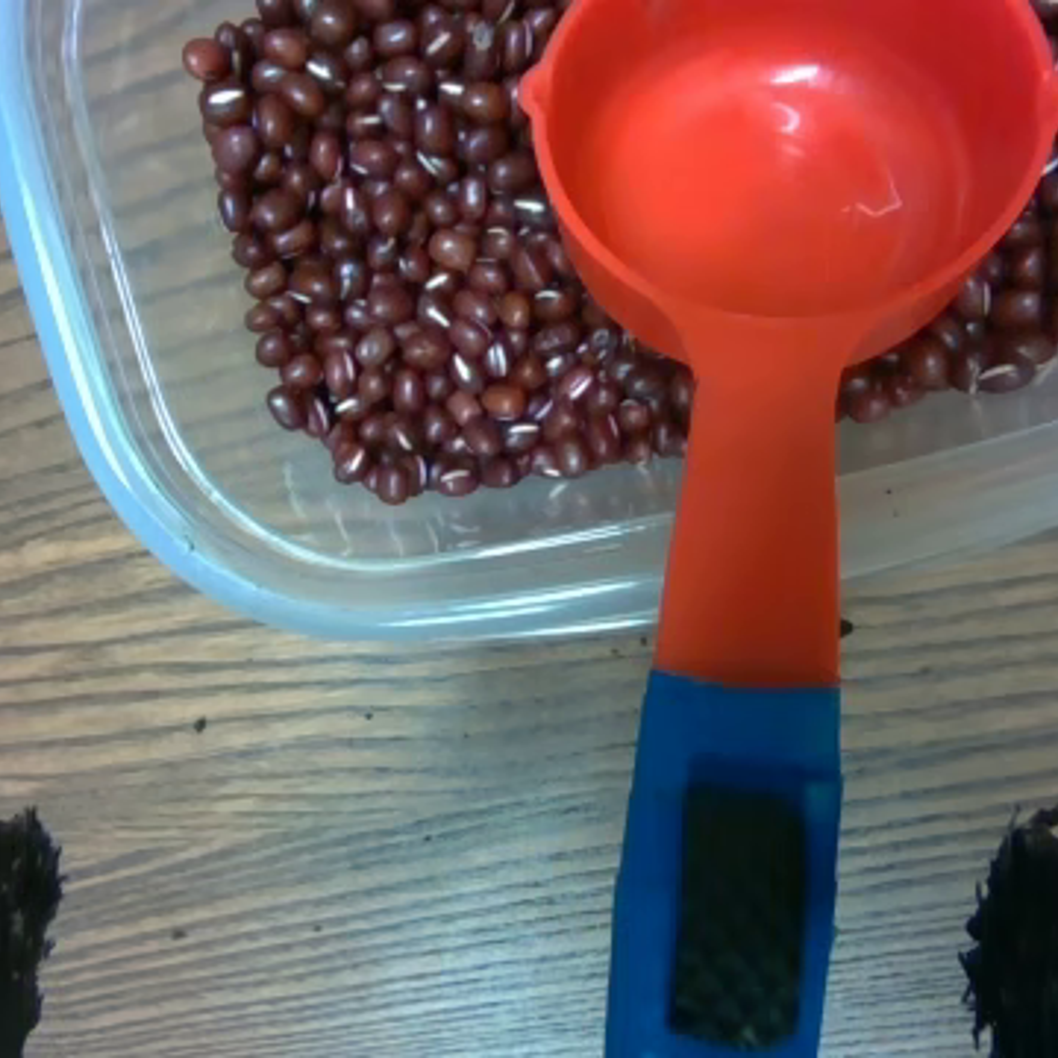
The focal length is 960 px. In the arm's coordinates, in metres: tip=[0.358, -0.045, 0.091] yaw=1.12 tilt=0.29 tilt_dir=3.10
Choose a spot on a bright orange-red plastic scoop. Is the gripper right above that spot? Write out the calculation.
Bright orange-red plastic scoop: pixel (792, 145)
Where the gripper would land: (587, 623)
Error right in the picture ≈ 0.031 m
Error up in the picture ≈ 0.083 m
Picture right, in the arm's axes = (cos(yaw), sin(yaw)) = (cos(1.12), sin(1.12)) = (0.436, 0.900)
Picture up, in the arm's axes = (-sin(yaw), cos(yaw)) = (-0.900, 0.436)
Move = error right × picture right + error up × picture up = 0.031 × (0.436, 0.900) + 0.083 × (-0.900, 0.436) = (-0.061, 0.064) m
Goal = tip + move = (0.358, -0.045) + (-0.061, 0.064) = (0.297, 0.019) m
Distance to move = √((-0.061)² + 0.064²) = 0.088 m
Lined up (within 0.02 m)? 0.088 ≥ 0.02, so no
